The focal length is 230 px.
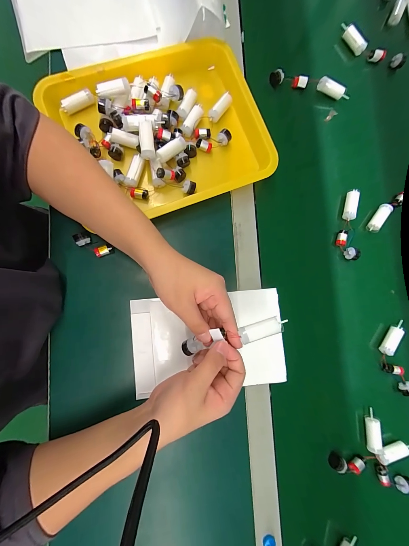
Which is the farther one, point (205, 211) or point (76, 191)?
point (205, 211)

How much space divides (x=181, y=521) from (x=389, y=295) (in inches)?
20.15

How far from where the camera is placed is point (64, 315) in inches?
13.59

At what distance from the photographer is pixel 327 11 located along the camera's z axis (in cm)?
86.5

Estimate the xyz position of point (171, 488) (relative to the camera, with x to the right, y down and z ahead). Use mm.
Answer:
(-52, 337, 361)

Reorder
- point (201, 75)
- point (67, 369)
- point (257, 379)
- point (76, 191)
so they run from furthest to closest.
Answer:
point (201, 75), point (257, 379), point (67, 369), point (76, 191)

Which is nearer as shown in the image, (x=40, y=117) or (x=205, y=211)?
(x=40, y=117)

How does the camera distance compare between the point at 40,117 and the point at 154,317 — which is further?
the point at 154,317

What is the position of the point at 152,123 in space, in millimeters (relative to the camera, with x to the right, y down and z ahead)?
(-78, -225, 349)

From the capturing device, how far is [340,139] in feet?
1.438

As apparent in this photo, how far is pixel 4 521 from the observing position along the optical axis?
0.246 metres

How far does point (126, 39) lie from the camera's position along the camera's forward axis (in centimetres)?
41.2

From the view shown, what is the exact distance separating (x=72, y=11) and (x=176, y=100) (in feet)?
0.768

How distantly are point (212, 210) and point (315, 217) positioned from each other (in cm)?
19.5

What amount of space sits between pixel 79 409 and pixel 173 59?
57.0 cm

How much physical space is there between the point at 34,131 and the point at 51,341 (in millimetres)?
268

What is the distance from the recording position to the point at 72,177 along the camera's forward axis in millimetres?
269

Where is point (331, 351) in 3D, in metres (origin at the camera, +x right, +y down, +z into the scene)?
(0.251, 0.154, 0.456)

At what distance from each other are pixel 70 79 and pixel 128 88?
94 mm

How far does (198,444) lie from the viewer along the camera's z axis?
1.288 feet

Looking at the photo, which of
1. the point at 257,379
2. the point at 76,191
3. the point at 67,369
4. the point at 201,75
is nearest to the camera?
the point at 76,191

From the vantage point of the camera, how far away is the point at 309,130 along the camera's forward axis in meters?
0.435

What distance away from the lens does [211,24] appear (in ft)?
1.448
